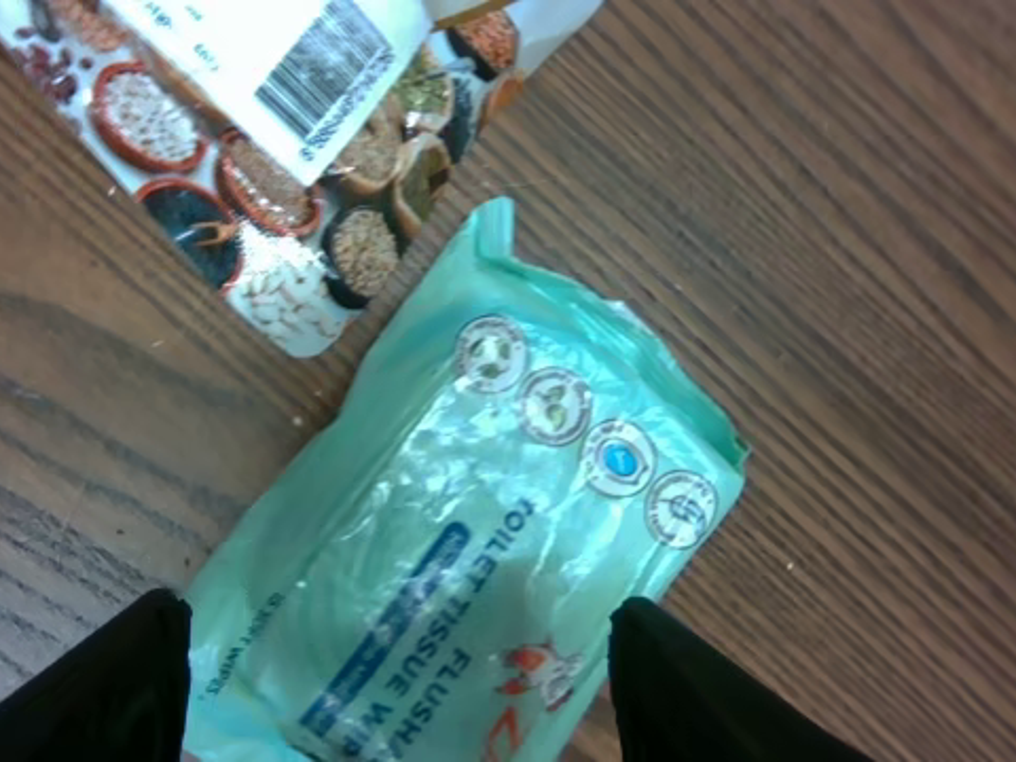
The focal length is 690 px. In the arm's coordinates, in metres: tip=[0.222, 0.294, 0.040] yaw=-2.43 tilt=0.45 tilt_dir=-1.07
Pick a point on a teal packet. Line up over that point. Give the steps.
Teal packet: pixel (509, 496)
Spot straight below the gripper: (402, 585)
Gap right in the picture ≈ 0.019 m
Gap up in the picture ≈ 0.014 m
Picture right, in the arm's axes = (cos(yaw), sin(yaw)) = (cos(-2.43), sin(-2.43)) = (-0.757, -0.653)
Picture up, in the arm's axes = (-sin(yaw), cos(yaw)) = (0.653, -0.757)
Move = gap right × picture right + gap up × picture up = 0.019 × (-0.757, -0.653) + 0.014 × (0.653, -0.757) = (-0.005, -0.023) m
Goal = tip + move = (0.222, 0.294) + (-0.005, -0.023) = (0.217, 0.271) m
Distance to move = √((-0.005)² + (-0.023)²) = 0.024 m
Lined up to begin with (within 0.02 m)? 0.024 ≥ 0.02, so no
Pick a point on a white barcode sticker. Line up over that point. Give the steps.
White barcode sticker: pixel (297, 62)
Spot straight below the gripper: (402, 585)
Gap right in the picture ≈ -0.019 m
Gap up in the picture ≈ 0.091 m
Picture right, in the arm's axes = (cos(yaw), sin(yaw)) = (cos(-2.43), sin(-2.43)) = (-0.757, -0.653)
Picture up, in the arm's axes = (-sin(yaw), cos(yaw)) = (0.653, -0.757)
Move = gap right × picture right + gap up × picture up = -0.019 × (-0.757, -0.653) + 0.091 × (0.653, -0.757) = (0.074, -0.056) m
Goal = tip + move = (0.222, 0.294) + (0.074, -0.056) = (0.296, 0.238) m
Distance to move = √(0.074² + (-0.056)²) = 0.093 m
Lined up to begin with (within 0.02 m)? 0.093 ≥ 0.02, so no
